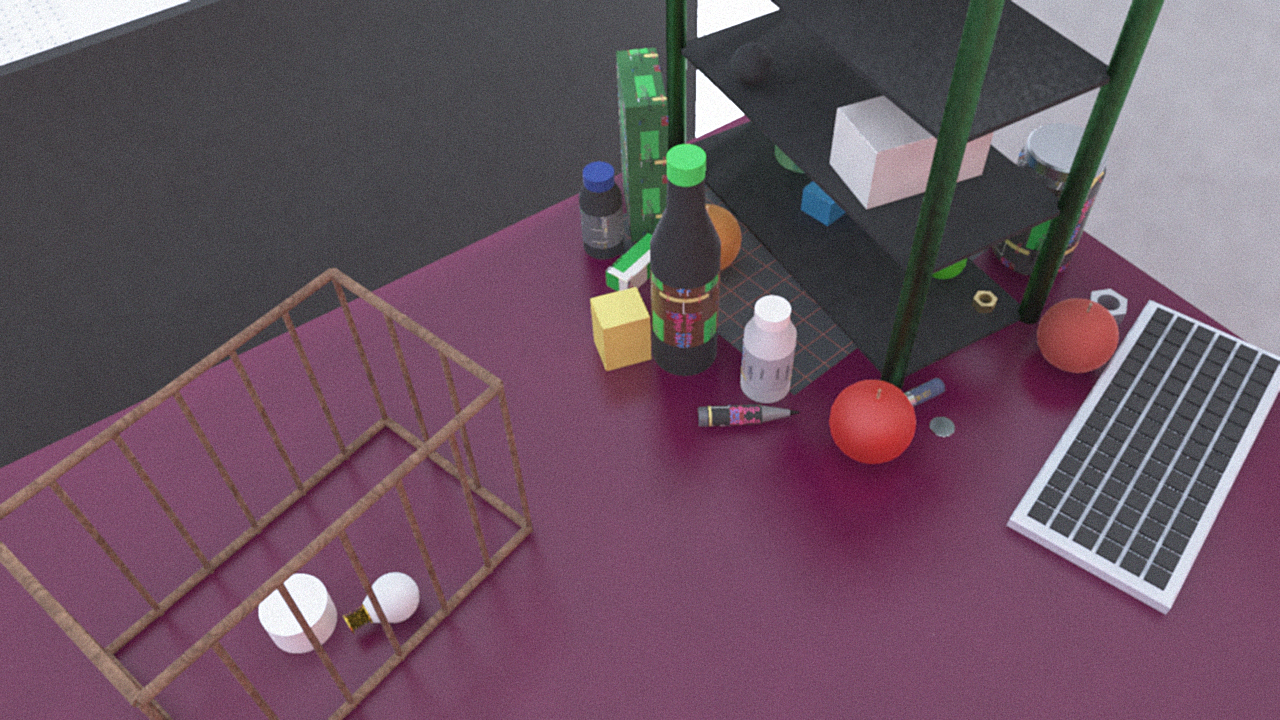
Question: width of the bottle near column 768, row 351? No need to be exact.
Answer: 4 centimeters

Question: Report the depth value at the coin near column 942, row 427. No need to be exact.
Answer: 91 centimeters

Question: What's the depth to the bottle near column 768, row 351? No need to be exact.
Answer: 88 centimeters

